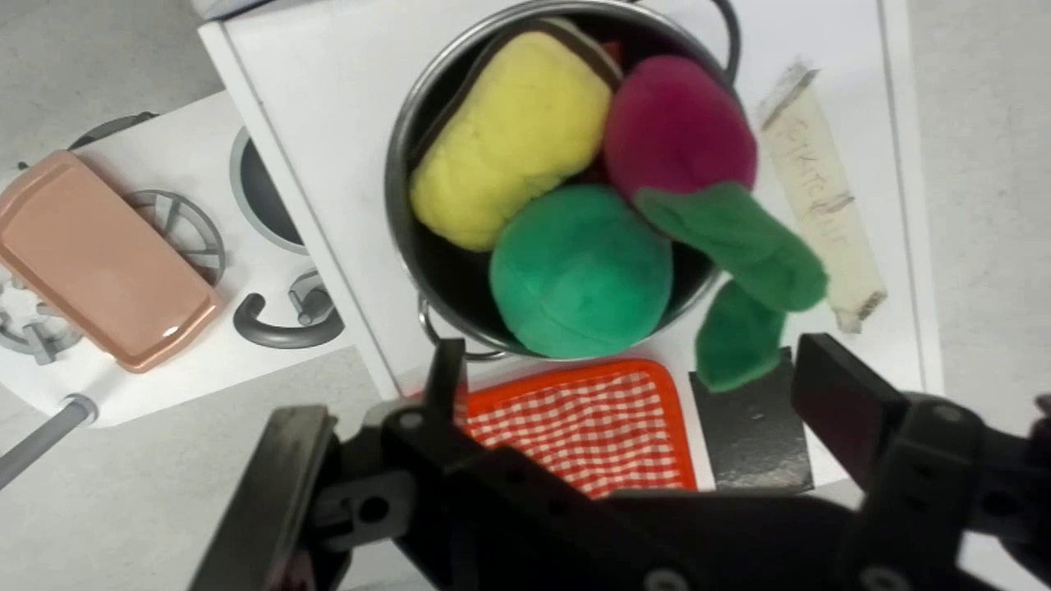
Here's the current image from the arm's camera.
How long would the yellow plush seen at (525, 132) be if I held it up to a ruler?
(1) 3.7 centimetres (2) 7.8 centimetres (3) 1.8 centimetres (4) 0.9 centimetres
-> (2) 7.8 centimetres
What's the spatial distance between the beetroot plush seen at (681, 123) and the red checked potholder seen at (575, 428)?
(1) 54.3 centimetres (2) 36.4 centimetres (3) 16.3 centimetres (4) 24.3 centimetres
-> (3) 16.3 centimetres
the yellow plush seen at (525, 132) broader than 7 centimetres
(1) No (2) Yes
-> (1) No
